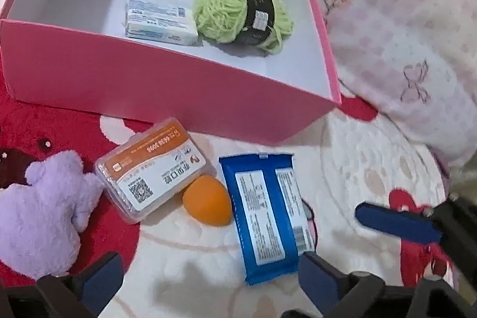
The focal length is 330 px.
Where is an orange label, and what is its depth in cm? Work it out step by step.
Location: (151, 172)
Edge pixels: (130, 138), (171, 198)
Size in the image = sqrt((171 - 130)**2 + (198 - 138)**2) = 73 px
Real size ~ 5.9 cm
Distance from the camera = focal length * real size / size in the image = 330 * 5.9 / 73 = 26.7 cm
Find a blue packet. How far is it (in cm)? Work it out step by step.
Location: (266, 216)
Edge pixels: (256, 153), (283, 275)
Size in the image = sqrt((283 - 256)**2 + (275 - 153)**2) = 125 px
Real size ~ 12.2 cm
Distance from the camera = focal length * real size / size in the image = 330 * 12.2 / 125 = 32.2 cm
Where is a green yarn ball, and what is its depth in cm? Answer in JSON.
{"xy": [239, 13], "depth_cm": 31.2}
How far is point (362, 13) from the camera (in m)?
0.368
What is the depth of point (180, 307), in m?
0.261
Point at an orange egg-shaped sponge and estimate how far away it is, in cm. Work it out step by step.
Location: (206, 201)
Edge pixels: (193, 218), (226, 189)
Size in the image = sqrt((226 - 193)**2 + (218 - 189)**2) = 44 px
Real size ~ 3.8 cm
Distance from the camera = focal length * real size / size in the image = 330 * 3.8 / 44 = 28.5 cm
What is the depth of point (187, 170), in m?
0.276
